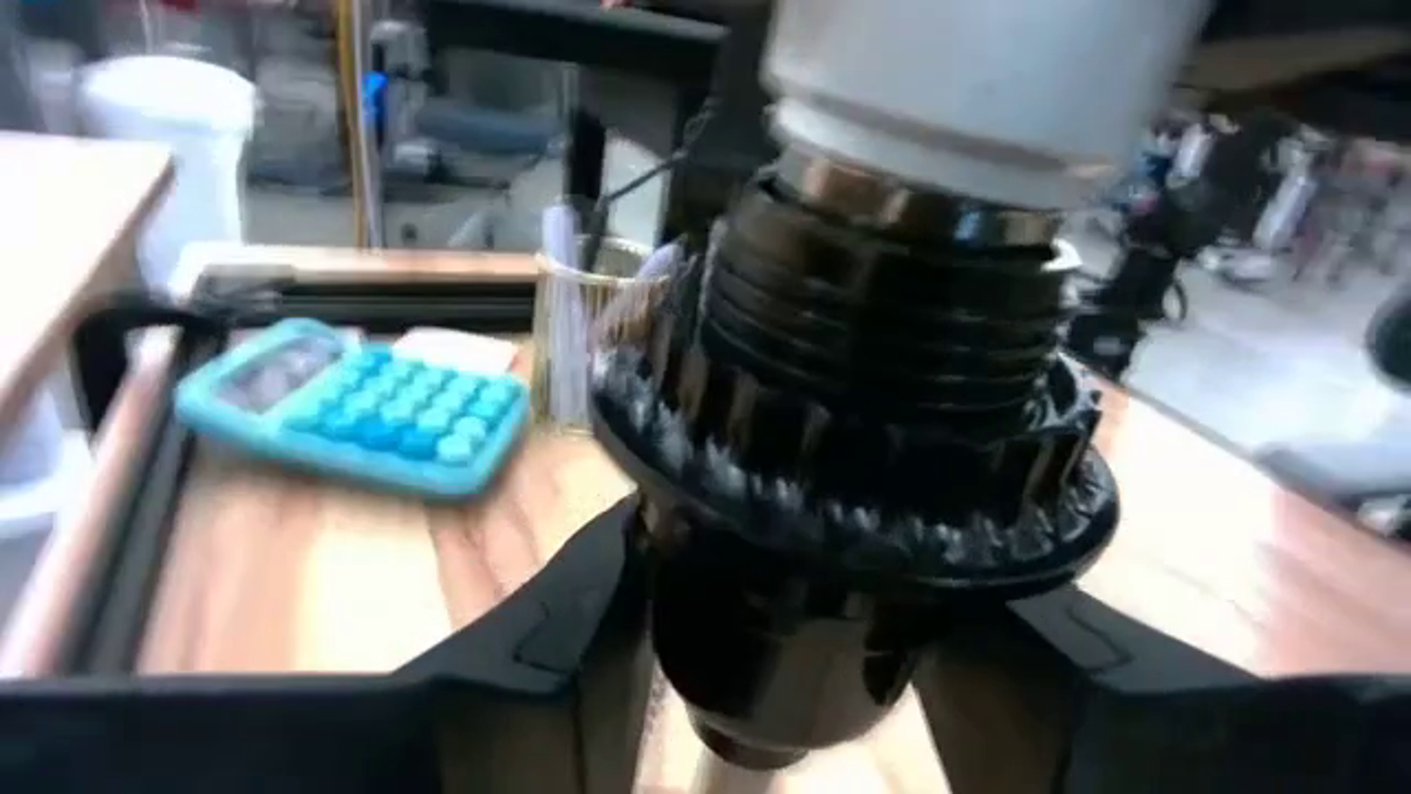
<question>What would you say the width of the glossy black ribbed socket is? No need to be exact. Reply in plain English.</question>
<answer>Maybe 5 cm.</answer>
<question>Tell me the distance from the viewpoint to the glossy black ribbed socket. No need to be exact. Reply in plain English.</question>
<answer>Close to 7 cm.</answer>
